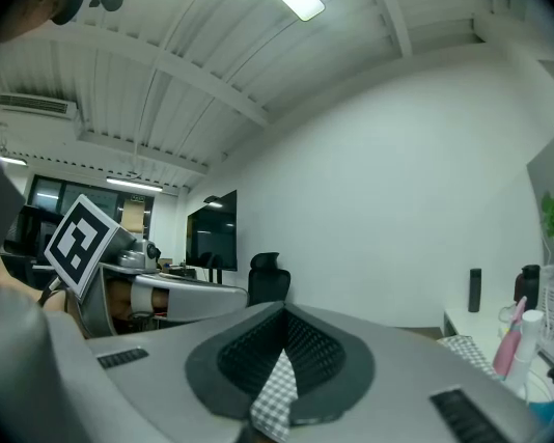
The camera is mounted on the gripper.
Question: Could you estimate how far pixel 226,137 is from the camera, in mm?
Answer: About 2189mm from the camera.

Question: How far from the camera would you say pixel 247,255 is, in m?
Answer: Somewhere near 1.701m.

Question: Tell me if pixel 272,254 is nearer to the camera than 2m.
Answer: yes

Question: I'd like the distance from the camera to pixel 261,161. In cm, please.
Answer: Its depth is about 177.4cm.

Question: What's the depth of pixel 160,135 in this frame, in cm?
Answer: About 194.0cm from the camera.

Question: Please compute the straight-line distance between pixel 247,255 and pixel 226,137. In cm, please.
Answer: About 179.5cm, straight-line.

